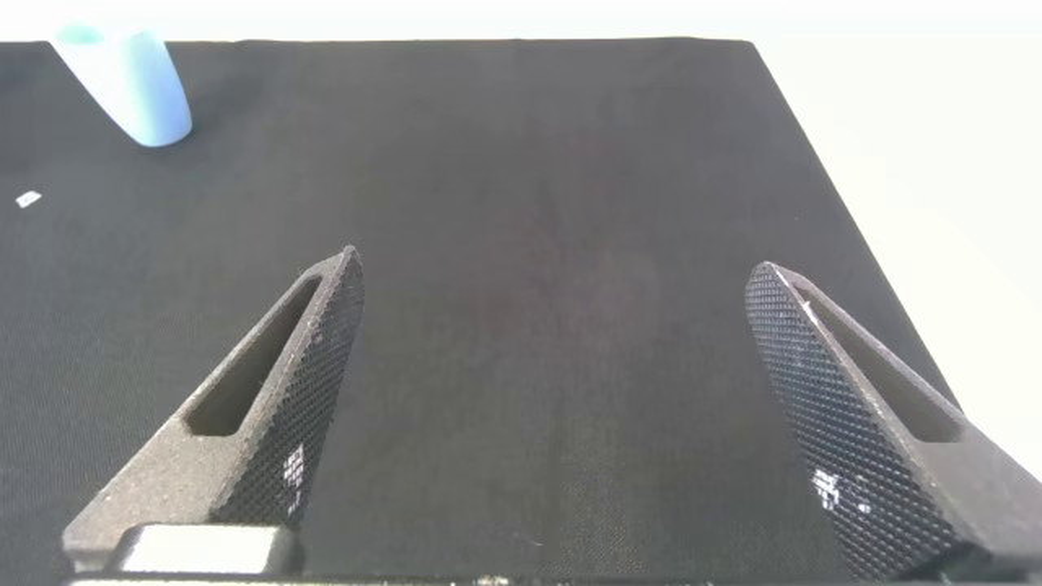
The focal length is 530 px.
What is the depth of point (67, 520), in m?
0.269
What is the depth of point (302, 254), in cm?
39.7
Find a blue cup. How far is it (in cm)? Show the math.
Pixel: (126, 82)
Edge pixels: (96, 101), (165, 44)
Apparent span = sqrt((165 - 96)**2 + (101 - 44)**2) = 89 px
Physical span ~ 7.8 cm
Depth = focal length * physical span / apparent span = 530 * 7.8 / 89 = 46.4 cm
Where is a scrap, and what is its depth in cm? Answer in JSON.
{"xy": [26, 199], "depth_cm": 44.7}
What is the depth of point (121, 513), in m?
0.065
